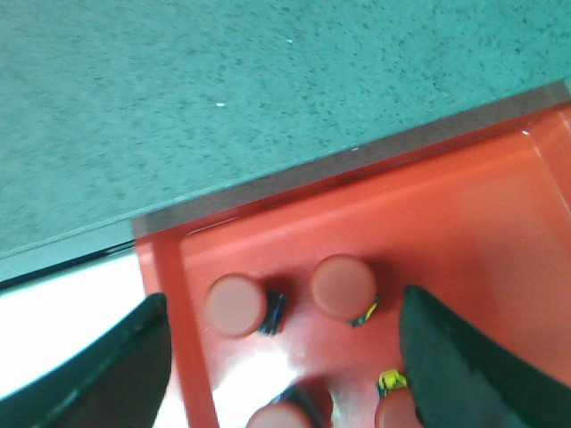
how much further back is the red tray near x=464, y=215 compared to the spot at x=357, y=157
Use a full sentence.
The depth of the red tray near x=464, y=215 minus the depth of the spot at x=357, y=157 comes out to 2.0 in.
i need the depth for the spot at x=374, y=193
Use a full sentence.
The picture puts the spot at x=374, y=193 at a depth of 13.1 in.
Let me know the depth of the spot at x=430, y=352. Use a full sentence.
The z-distance from the camera to the spot at x=430, y=352 is 3.7 in.
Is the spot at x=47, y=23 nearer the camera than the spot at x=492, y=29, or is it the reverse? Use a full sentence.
In the comparison between the spot at x=47, y=23 and the spot at x=492, y=29, the closer to the camera is the spot at x=492, y=29.
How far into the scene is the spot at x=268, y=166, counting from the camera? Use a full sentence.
The spot at x=268, y=166 appears at a camera distance of 10.0 in.
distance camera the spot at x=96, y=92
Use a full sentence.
The distance from the camera to the spot at x=96, y=92 is 11.2 in.
